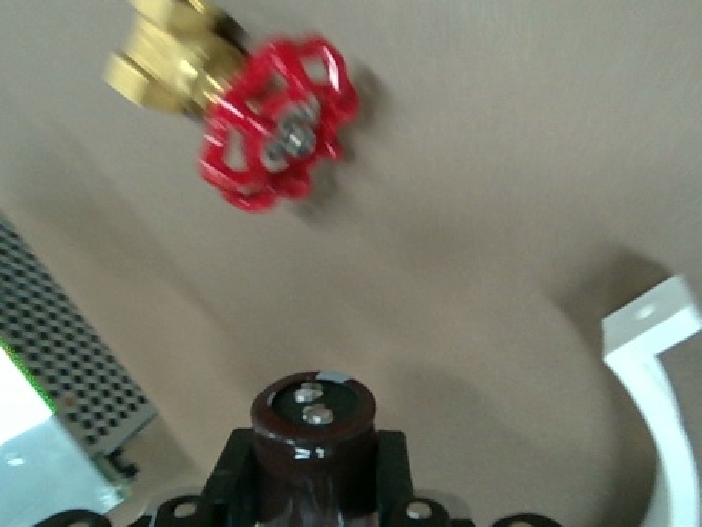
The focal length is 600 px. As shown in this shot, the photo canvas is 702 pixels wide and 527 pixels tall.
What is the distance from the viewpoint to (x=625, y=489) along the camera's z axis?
0.193 metres

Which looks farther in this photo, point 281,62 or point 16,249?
point 16,249

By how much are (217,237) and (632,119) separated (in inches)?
5.40

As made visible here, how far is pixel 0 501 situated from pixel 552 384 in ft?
0.701

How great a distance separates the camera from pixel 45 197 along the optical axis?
0.754 feet

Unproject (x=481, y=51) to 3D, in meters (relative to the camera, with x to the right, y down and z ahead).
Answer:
(0.037, -0.060, 0.167)

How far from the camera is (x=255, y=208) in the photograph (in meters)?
0.168

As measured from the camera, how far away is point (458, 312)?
0.192 metres

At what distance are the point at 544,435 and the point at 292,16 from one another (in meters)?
0.156

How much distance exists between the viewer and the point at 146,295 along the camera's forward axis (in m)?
0.229

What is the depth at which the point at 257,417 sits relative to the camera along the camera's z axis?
0.473ft

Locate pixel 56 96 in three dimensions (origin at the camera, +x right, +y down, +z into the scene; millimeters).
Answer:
(-107, -61, 214)

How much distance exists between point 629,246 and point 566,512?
96 mm

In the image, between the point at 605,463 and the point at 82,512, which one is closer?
the point at 82,512

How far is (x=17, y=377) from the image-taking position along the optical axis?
0.688 ft

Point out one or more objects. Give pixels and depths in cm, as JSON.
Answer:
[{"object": "dark capacitor", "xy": [311, 478], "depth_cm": 13.8}, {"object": "red-wheeled brass valve", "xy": [260, 117], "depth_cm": 14.6}]

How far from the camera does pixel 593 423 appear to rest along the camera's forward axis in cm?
18.9

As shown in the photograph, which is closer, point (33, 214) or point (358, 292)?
point (358, 292)
